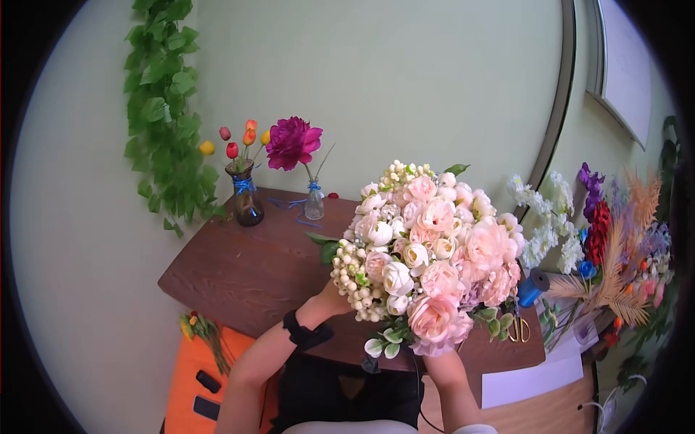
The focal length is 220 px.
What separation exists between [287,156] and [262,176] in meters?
0.46

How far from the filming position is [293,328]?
0.30 m

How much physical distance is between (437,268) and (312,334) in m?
0.24

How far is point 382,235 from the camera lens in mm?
231

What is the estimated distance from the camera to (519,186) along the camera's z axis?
0.57 metres

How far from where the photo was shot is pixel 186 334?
2.014 feet

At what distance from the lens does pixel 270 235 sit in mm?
707

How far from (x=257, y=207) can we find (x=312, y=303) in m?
0.50

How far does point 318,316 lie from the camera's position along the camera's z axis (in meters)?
0.32

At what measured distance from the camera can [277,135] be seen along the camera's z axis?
1.693ft

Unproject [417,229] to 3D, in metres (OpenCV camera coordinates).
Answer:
(0.071, 0.013, 0.228)

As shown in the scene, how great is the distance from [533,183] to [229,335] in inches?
52.08

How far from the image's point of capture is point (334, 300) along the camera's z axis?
338 millimetres

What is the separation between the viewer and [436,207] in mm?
224

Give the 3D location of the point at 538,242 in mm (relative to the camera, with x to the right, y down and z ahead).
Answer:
(653, 89, 566)

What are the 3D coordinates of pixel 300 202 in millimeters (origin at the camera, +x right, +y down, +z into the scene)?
(-190, -54, 821)
